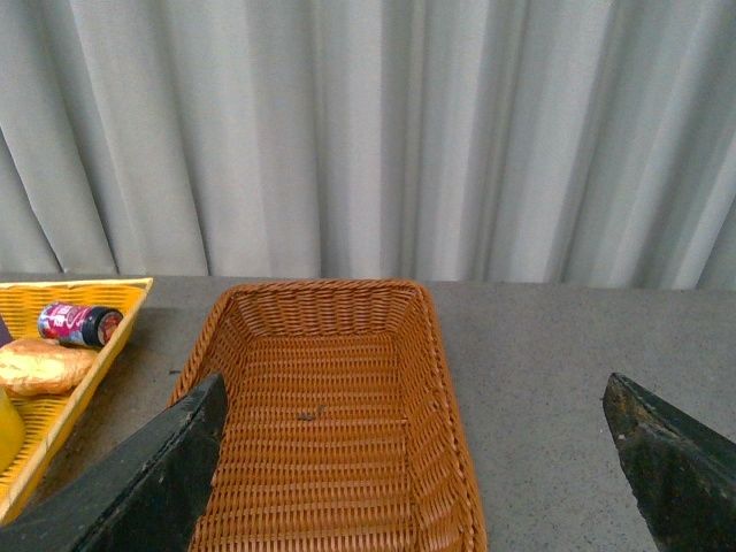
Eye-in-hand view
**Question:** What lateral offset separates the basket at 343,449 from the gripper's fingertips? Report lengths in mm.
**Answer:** 32 millimeters left

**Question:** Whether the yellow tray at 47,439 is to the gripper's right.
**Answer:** no

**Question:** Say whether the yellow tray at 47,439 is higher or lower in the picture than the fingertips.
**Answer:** lower

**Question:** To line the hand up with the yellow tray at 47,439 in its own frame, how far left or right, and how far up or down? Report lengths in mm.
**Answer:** 274 millimeters left, 231 millimeters down

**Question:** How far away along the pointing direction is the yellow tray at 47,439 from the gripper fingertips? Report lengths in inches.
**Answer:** about 7.2 inches

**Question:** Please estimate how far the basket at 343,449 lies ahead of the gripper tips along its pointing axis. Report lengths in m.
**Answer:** about 0.205 meters

